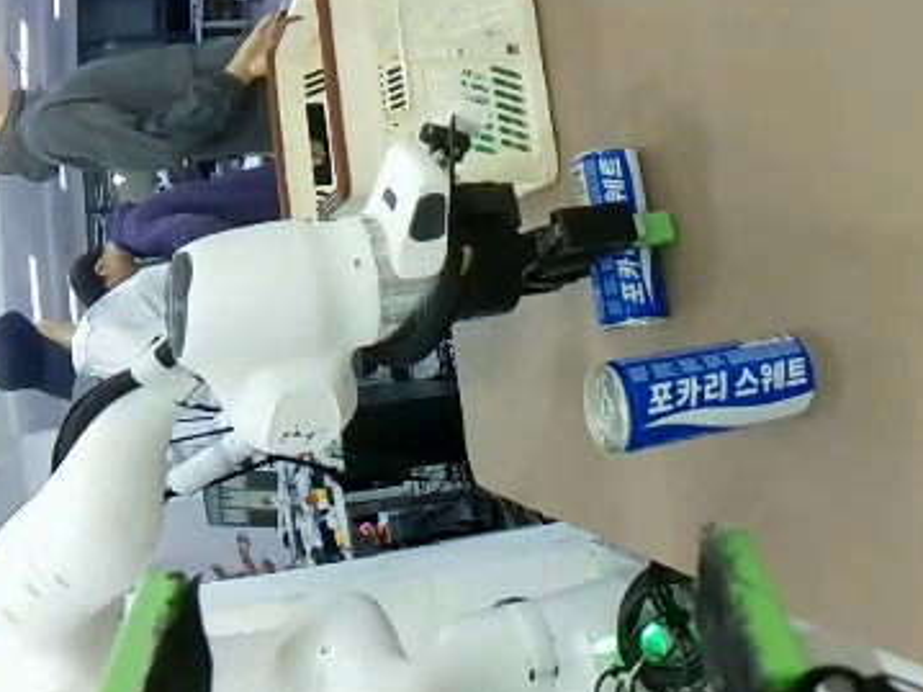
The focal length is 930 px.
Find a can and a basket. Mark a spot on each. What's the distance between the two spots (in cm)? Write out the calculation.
Can: pixel (674, 397), depth ≈ 49.8 cm
Basket: pixel (404, 32), depth ≈ 79.0 cm
Offset across the image ≈ 33.6 cm
Depth offset = 79.0 − 49.8 = 29.2 cm
Distance = √(offset across the image² + depth offset²) = √(33.6² + 29.2²) = 44.5 cm
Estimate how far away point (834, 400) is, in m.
0.506
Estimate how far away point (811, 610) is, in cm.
54.2
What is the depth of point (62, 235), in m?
5.412
